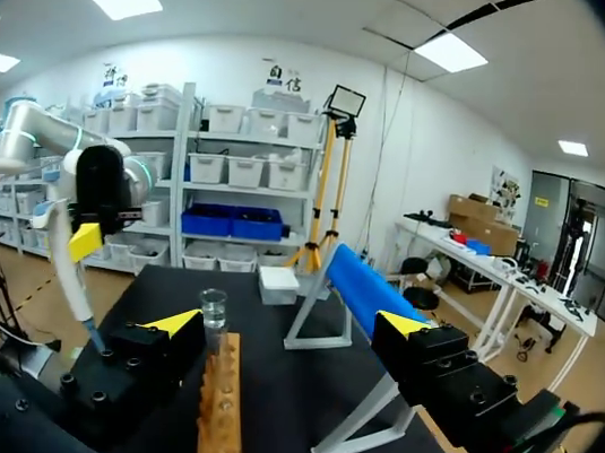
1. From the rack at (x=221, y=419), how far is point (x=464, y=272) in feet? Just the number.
11.2
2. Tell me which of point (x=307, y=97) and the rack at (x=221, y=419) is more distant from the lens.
point (x=307, y=97)
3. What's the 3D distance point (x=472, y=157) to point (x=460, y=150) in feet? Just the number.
1.0
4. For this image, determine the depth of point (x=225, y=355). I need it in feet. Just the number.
1.1
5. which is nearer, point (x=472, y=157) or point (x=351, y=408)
point (x=351, y=408)
